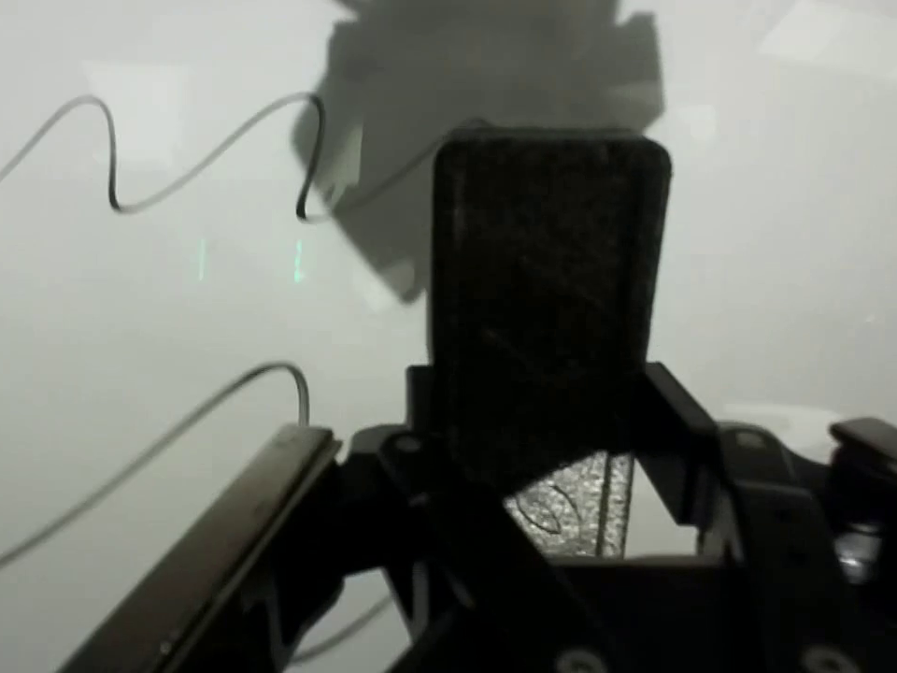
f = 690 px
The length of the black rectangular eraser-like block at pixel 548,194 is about 7.6 cm.
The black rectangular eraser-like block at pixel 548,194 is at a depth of 14.6 cm.
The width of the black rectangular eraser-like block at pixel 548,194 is 4.8 cm.
